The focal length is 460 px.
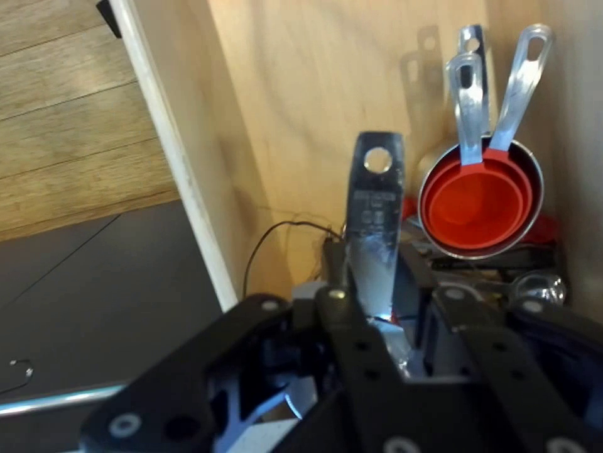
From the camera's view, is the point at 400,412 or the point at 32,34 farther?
the point at 32,34

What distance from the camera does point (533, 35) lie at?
29.0 cm

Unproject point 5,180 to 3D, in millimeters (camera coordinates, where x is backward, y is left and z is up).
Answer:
(-1228, 806, 126)

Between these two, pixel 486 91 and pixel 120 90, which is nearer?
pixel 486 91

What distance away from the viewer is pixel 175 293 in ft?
1.970

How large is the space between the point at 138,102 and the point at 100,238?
14.33 inches

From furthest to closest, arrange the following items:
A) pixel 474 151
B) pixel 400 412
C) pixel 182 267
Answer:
pixel 182 267 > pixel 474 151 > pixel 400 412

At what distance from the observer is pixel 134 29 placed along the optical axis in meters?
0.254

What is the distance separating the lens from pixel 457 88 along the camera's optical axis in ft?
0.990

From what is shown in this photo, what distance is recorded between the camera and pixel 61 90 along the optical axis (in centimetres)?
113.7

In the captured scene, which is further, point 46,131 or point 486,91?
point 46,131

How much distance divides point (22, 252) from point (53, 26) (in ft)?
1.778

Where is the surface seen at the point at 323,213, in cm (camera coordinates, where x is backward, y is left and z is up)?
(-38.6, -1.8, 1.1)

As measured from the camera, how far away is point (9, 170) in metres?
1.217

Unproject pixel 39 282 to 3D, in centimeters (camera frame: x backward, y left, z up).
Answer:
(-78.8, 45.8, -9.8)

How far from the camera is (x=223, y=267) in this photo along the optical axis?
12.07 inches

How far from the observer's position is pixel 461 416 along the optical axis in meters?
0.088

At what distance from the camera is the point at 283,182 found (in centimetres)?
37.7

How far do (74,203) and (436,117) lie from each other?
1148 mm

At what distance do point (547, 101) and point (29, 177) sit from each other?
1269 millimetres

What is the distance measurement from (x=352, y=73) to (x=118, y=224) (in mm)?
890

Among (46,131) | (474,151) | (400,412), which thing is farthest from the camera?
(46,131)

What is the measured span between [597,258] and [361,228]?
23.7 centimetres
